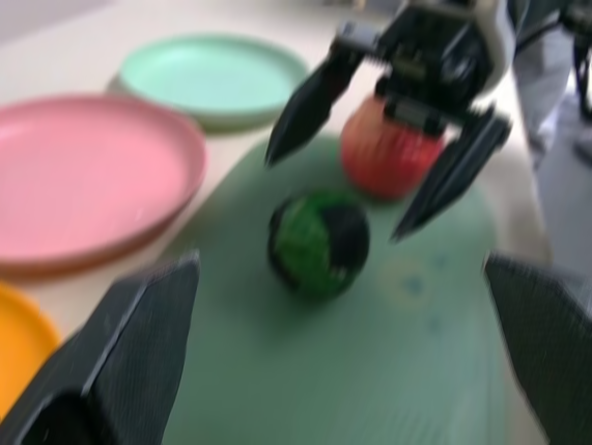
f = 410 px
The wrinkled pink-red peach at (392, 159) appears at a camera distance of 28.2 centimetres.
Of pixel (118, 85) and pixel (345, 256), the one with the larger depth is pixel (118, 85).
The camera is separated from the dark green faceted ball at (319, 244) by 20.9 centimetres.
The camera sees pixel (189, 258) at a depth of 9.5 centimetres.
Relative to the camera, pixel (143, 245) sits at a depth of 26.5 centimetres.
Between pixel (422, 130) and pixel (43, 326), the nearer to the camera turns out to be pixel (43, 326).
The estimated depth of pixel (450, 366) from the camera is 21.5 centimetres.
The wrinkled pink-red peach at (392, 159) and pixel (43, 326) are 22.9 centimetres apart.
